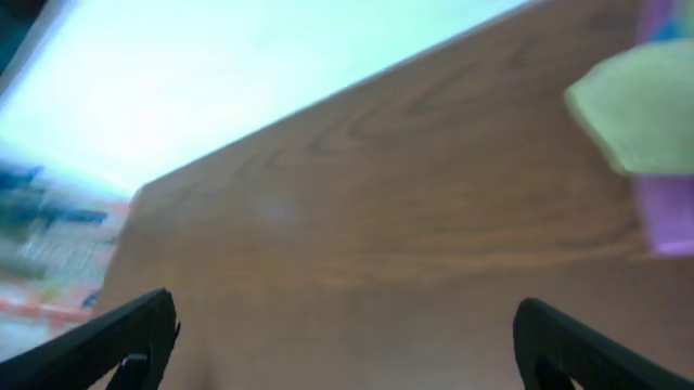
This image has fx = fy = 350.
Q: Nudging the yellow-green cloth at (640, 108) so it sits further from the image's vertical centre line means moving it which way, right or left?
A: right
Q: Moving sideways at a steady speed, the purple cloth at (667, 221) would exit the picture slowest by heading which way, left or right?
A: left
